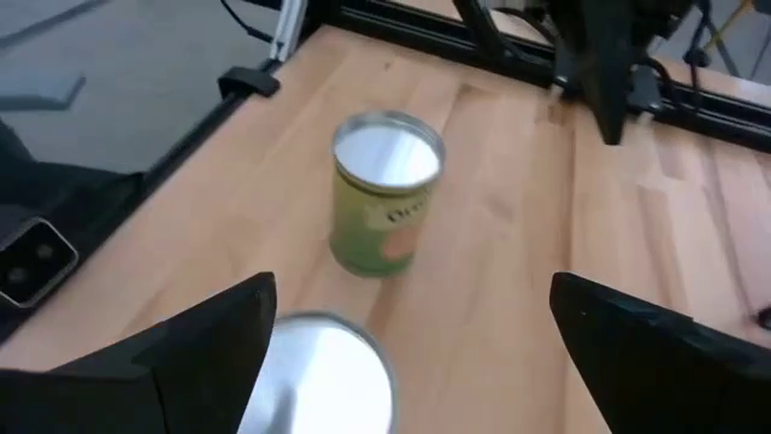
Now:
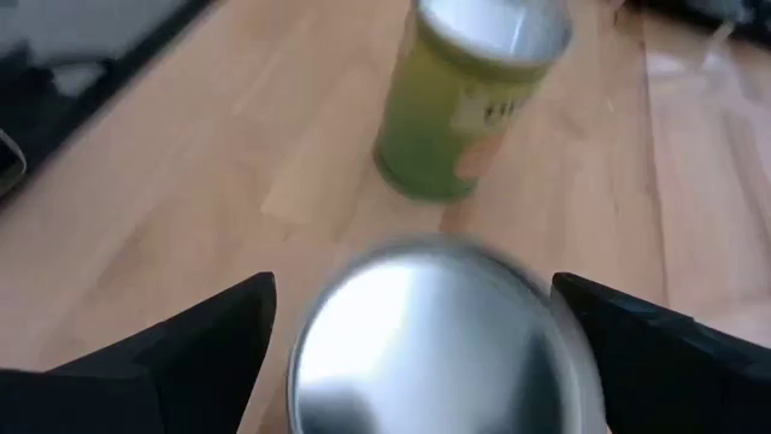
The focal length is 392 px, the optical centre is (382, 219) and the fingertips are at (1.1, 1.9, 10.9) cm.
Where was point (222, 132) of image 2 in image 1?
[218, 225]
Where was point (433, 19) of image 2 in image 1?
[341, 161]
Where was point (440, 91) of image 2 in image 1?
[355, 204]
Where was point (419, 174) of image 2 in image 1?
[358, 256]
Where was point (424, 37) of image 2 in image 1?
[338, 172]
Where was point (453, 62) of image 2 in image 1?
[357, 187]
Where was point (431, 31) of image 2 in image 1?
[339, 170]
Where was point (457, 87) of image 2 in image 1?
[364, 203]
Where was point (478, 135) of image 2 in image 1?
[391, 230]
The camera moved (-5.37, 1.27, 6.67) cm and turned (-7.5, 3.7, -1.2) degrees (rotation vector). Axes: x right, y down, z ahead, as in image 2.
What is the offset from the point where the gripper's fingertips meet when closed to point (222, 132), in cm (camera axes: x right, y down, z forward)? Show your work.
Match in image 1: (218, 225)
Lens distortion: small
Corrected for the turn = (218, 225) rotated by (7.5, -3.7, 1.2) degrees = (186, 169)
Parallax in y = 169 - 132 = 37 px
Pixels from centre = 169 - 219 = -50 px
Depth = (focal length * move down - pixels from centre * move ahead) / parallax = (392 * 1.27 - (-50) * 6.67) / 37 = (497.84 - (-333.5)) / 37 = 831.34 / 37 = 22.5 cm
Right of the camera = (x - centre x) * depth / focal length = (222 - 382) * 22.5 / 392 = -9.2 cm
Down from the camera = (y - centre y) * depth / focal length = (132 - 219) * 22.5 / 392 = -5.0 cm
From the fingertips = (right, down, depth) - fingertips = (-9.2, -5.0, 22.5) - (1.1, 1.9, 10.9) = (-10.3, -6.9, 11.6) cm
Would closing now pinch that exact spot? no
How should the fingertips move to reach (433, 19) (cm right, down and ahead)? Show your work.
Match in image 1: (341, 161)
Lens distortion: small
Corrected for the turn = (341, 161) rotated by (7.5, -3.7, 1.2) degrees = (315, 105)
Parallax in x = 315 - 433 = -118 px
Pixels from centre = 315 - 382 = -67 px
Depth = (focal length * move right - pixels from centre * move ahead) / parallax = (392 * (-5.37) - (-67) * 6.67) / (-118) = (-2105.04 - (-446.89)) / (-118) = -1658.15 / (-118) = 14.1 cm
Right of the camera = (x - centre x) * depth / focal length = (433 - 382) * 14.1 / 392 = 1.8 cm
Down from the camera = (y - centre y) * depth / focal length = (19 - 219) * 14.1 / 392 = -7.2 cm
From the fingertips = (right, down, depth) - fingertips = (1.8, -7.2, 14.1) - (1.1, 1.9, 10.9) = (0.7, -9.1, 3.2) cm
Would closing now pinch that exact spot? no
